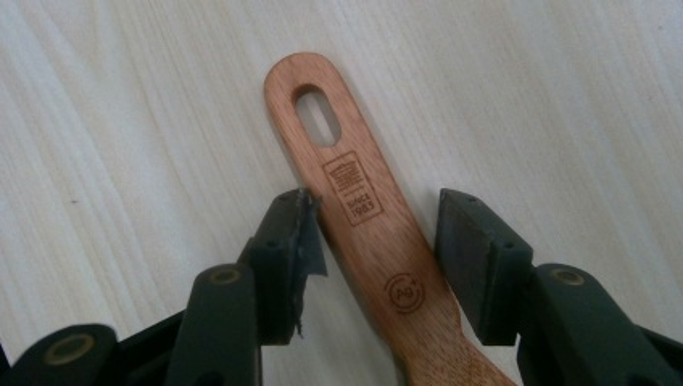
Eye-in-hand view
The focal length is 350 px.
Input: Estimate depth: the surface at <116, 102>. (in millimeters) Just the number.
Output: 119
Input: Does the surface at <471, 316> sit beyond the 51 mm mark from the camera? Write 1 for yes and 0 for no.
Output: 1
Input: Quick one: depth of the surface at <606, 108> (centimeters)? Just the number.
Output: 11.9
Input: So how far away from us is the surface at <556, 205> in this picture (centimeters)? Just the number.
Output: 11.8
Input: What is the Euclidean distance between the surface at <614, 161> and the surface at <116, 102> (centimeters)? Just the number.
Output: 17.1
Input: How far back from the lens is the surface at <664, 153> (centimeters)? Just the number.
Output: 11.8
